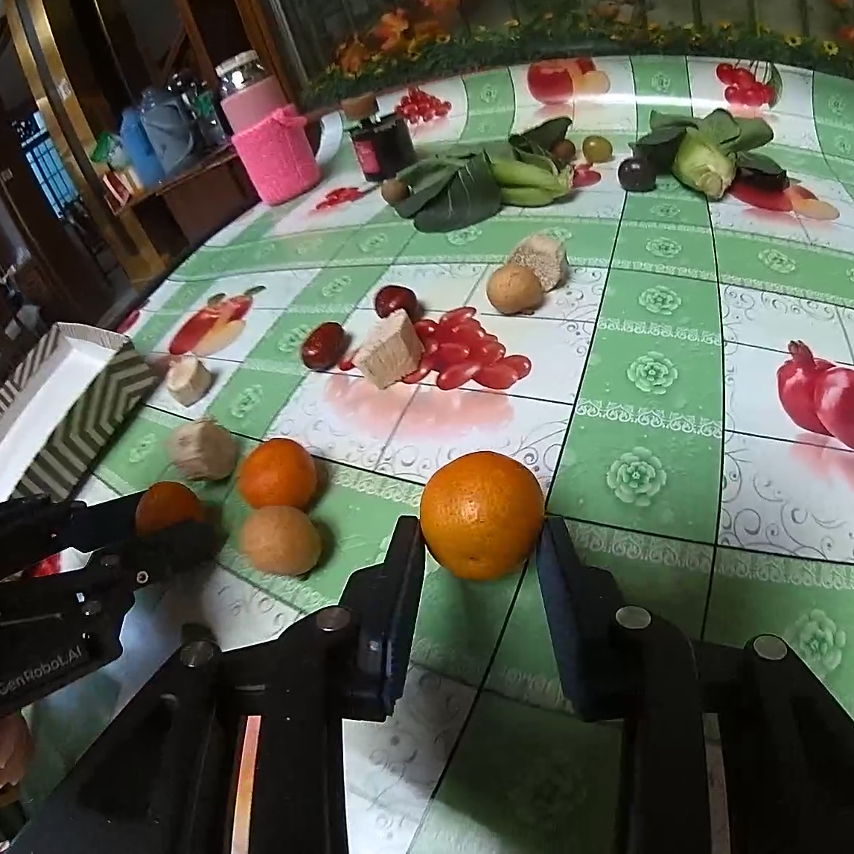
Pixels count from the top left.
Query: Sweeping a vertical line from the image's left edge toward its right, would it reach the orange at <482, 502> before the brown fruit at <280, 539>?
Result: no
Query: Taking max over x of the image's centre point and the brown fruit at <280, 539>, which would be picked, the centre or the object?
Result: the centre
